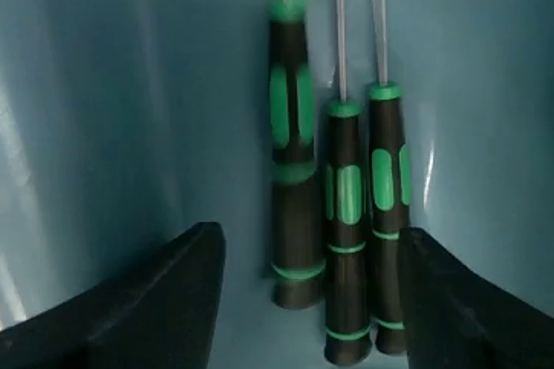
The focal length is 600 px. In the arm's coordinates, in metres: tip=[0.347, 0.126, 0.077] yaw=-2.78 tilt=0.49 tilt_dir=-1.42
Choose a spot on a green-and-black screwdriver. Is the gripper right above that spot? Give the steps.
Green-and-black screwdriver: at (387, 137)
Spot straight below the gripper: (301, 181)
Offset right in the picture ≈ 0.027 m
Offset up in the picture ≈ 0.012 m
Picture right, in the arm's axes = (cos(yaw), sin(yaw)) = (cos(-2.78), sin(-2.78)) = (-0.935, -0.354)
Picture up, in the arm's axes = (-sin(yaw), cos(yaw)) = (0.354, -0.935)
Move = offset right × picture right + offset up × picture up = 0.027 × (-0.935, -0.354) + 0.012 × (0.354, -0.935) = (-0.021, -0.021) m
New position = tip + move = (0.347, 0.126) + (-0.021, -0.021) = (0.326, 0.105) m
Distance to move = √((-0.021)² + (-0.021)²) = 0.030 m
Lined up (within 0.02 m)? 0.030 ≥ 0.02, so no
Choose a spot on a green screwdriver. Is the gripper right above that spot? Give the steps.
Green screwdriver: at (296, 198)
Spot straight below the gripper: (301, 181)
Offset right in the picture ≈ -0.002 m
Offset up in the picture ≈ -0.007 m
Picture right, in the arm's axes = (cos(yaw), sin(yaw)) = (cos(-2.78), sin(-2.78)) = (-0.935, -0.354)
Picture up, in the arm's axes = (-sin(yaw), cos(yaw)) = (0.354, -0.935)
Move = offset right × picture right + offset up × picture up = -0.002 × (-0.935, -0.354) + (-0.007) × (0.354, -0.935) = (-0.001, 0.007) m
New position = tip + move = (0.347, 0.126) + (-0.001, 0.007) = (0.346, 0.133) m
Distance to move = √((-0.001)² + 0.007²) = 0.007 m
Lined up (within 0.02 m)? 0.007 < 0.02, so yes
